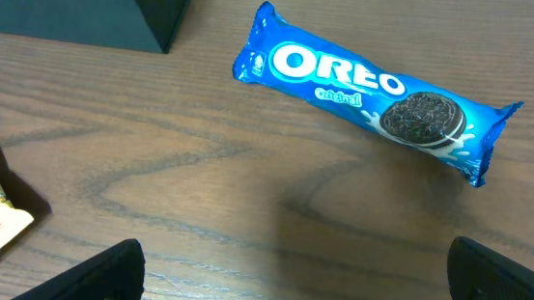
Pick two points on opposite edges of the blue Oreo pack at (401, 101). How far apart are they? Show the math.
True span ≈ 16.9 cm
Edges: (250, 33), (493, 142)
Span in pixels = √((493 - 250)² + (142 - 33)²) = 266 px
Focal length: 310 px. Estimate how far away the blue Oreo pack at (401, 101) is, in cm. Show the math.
Distance = focal length · true span / span in pixels = 310 · 16.9 / 266 = 19.7 cm
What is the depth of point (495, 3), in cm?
27.6
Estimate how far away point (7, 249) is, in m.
0.195
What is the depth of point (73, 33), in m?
0.248
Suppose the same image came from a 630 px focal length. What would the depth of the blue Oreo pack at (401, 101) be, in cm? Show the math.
Distance = focal length · true span / span in pixels = 630 · 16.9 / 266 = 40.0 cm
